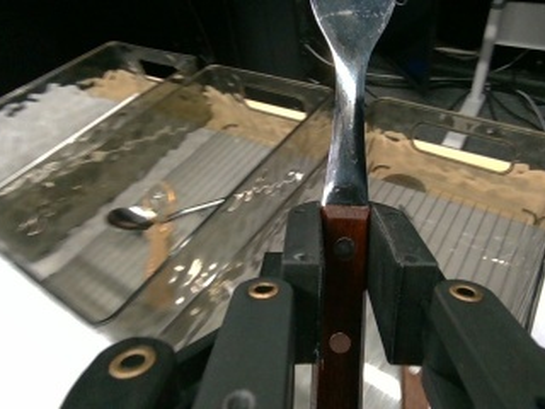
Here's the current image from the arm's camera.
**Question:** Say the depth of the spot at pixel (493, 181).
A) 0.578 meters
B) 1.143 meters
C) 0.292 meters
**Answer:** C

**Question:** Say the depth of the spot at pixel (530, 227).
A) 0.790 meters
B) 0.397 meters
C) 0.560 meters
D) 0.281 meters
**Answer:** D

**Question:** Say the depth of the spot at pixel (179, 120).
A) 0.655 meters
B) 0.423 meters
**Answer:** B

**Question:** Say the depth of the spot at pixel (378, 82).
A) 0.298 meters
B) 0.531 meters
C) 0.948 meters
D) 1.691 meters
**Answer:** D

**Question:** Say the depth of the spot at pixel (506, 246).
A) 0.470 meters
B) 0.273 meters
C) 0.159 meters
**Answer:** B

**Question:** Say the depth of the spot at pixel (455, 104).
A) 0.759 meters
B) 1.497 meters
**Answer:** B

